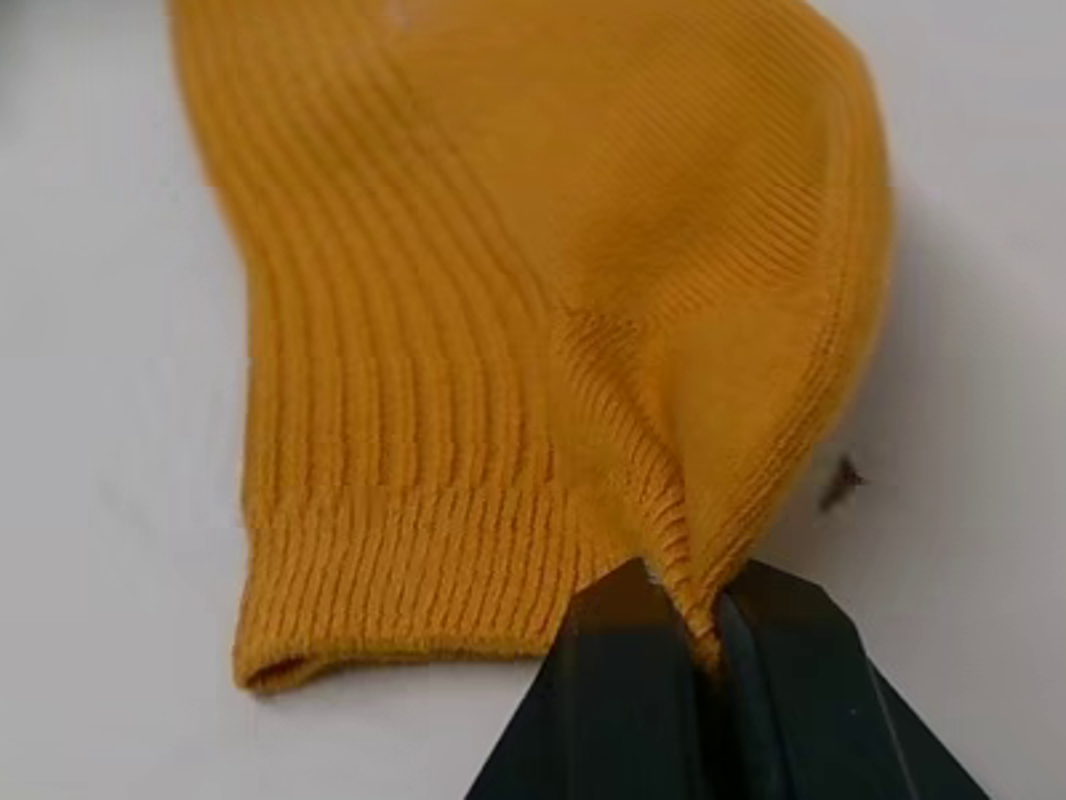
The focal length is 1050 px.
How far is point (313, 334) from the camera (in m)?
0.129
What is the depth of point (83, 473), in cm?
12.7
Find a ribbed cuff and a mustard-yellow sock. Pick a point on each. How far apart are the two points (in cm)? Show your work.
Ribbed cuff: at (467, 572), depth: about 10.6 cm
Mustard-yellow sock: at (550, 166), depth: about 13.5 cm
Gap across the image: about 5.1 cm
Depth gap = 13.5 - 10.6 = 2.9 cm
Distance = sqrt(gap across the image^2 + depth gap^2) = sqrt(5.1^2 + 2.9^2) = 5.9 cm
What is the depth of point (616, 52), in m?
0.140
